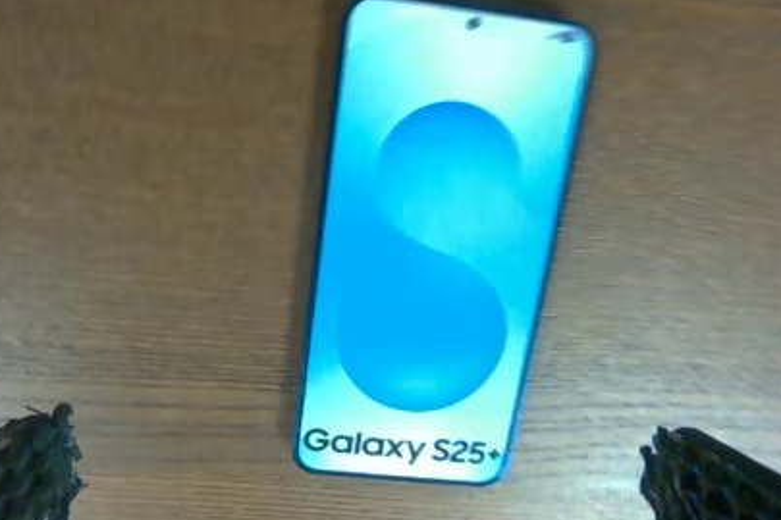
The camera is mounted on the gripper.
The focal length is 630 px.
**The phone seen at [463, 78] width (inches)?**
Roughly 2.9 inches.

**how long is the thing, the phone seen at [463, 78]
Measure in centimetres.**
Around 15.5 centimetres long.

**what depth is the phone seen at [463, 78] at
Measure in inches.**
I'd say 7.3 inches.

